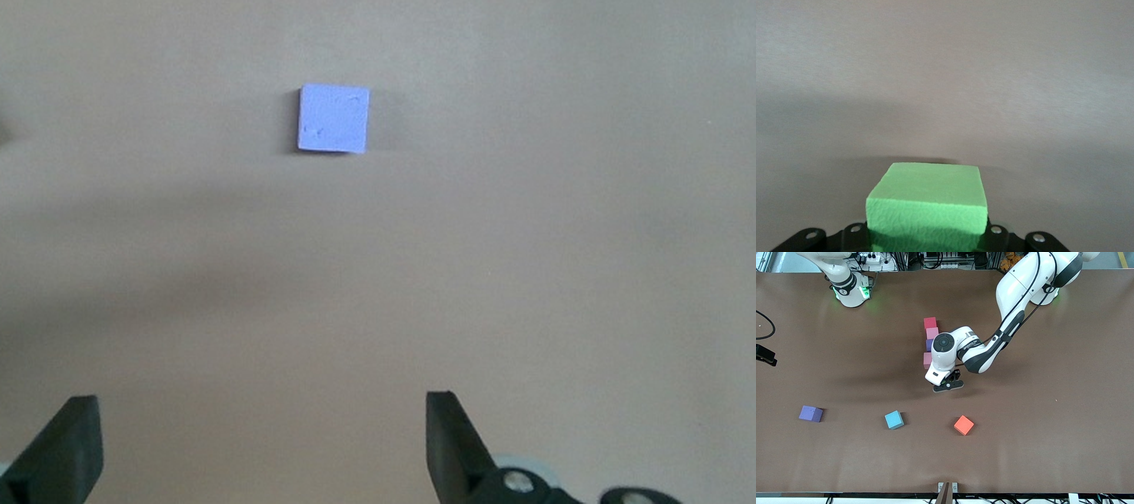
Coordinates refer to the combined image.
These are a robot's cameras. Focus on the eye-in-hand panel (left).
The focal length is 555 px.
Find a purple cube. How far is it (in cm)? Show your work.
Pixel: (332, 119)
Endpoints: (297, 117), (367, 121)
Span in the image = √((367 - 297)² + (121 - 117)²) = 70 px
Actual span ≈ 6.4 cm
Depth = focal length · actual span / span in the image = 555 · 6.4 / 70 = 50.7 cm
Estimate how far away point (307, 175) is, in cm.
56.9
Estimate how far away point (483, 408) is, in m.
0.612
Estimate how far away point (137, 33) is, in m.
0.544
